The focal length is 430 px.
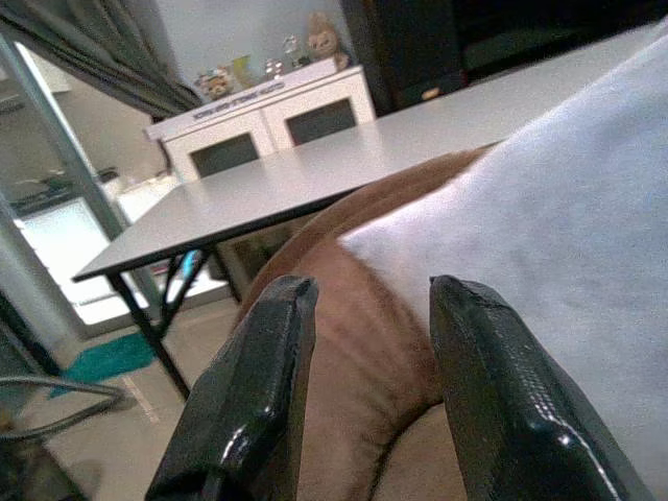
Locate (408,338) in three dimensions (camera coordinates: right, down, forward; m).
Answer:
(0.109, 0.138, 0.669)

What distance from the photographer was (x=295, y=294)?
0.083m

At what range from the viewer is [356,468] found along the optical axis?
58.4 centimetres

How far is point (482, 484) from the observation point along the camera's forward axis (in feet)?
0.228

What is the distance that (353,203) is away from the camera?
0.731 metres

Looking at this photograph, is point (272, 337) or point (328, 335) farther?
point (328, 335)

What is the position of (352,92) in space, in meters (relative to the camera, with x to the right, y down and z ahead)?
(0.041, -0.498, 1.322)

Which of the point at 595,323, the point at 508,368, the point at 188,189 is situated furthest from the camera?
the point at 188,189

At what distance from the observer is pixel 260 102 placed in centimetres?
133.3

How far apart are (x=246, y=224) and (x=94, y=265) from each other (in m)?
0.364

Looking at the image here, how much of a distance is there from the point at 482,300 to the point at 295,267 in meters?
0.576

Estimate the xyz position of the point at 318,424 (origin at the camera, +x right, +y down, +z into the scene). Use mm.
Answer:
(-26, 225, 550)

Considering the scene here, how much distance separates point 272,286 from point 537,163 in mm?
220

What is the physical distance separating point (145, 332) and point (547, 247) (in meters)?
0.941

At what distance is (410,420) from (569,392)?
0.687m

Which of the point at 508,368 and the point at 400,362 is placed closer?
the point at 508,368

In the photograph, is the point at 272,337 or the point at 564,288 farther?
the point at 564,288

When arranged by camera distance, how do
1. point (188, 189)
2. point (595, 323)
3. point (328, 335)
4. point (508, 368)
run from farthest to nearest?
point (188, 189)
point (328, 335)
point (595, 323)
point (508, 368)

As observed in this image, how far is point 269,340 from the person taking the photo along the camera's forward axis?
0.069m

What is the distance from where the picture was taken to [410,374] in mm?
675

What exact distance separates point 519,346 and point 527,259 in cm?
20.4

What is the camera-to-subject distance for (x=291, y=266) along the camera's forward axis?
2.144ft

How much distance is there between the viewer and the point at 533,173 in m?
0.254
